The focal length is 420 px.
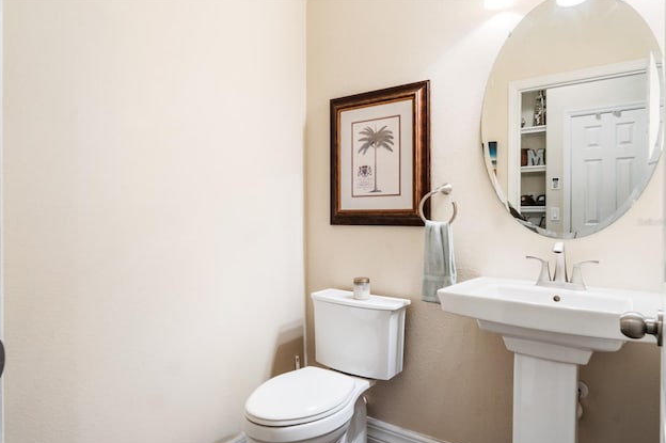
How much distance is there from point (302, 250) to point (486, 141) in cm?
111

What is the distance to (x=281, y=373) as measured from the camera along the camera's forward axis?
2.13 metres

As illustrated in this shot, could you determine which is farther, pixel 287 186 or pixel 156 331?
pixel 287 186

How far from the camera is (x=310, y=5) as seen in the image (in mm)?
2310

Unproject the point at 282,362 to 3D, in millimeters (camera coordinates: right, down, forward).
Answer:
(-262, 727, 2146)

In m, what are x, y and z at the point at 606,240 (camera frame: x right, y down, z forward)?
(0.98, 0.07, 1.48)

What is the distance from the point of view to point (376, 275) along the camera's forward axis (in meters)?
2.07

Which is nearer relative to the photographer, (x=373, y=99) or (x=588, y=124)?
(x=588, y=124)

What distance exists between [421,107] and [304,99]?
72 cm

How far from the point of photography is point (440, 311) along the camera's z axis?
187 centimetres

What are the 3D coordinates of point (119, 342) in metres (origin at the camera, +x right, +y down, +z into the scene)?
(-0.76, 0.43, 1.48)

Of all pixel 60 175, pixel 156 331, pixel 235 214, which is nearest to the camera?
pixel 60 175

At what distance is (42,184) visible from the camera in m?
1.29

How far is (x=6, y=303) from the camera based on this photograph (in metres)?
1.22

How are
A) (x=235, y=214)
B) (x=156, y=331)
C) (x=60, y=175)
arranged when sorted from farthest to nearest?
(x=235, y=214) > (x=156, y=331) > (x=60, y=175)

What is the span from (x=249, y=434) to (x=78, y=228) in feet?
2.98

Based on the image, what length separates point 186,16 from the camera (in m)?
1.69

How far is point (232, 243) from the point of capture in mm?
1886

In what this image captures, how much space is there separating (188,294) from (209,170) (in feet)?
1.73

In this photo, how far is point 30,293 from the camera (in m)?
1.26

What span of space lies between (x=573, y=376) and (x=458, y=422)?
2.21 ft

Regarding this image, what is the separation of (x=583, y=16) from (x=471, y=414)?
1.62 m
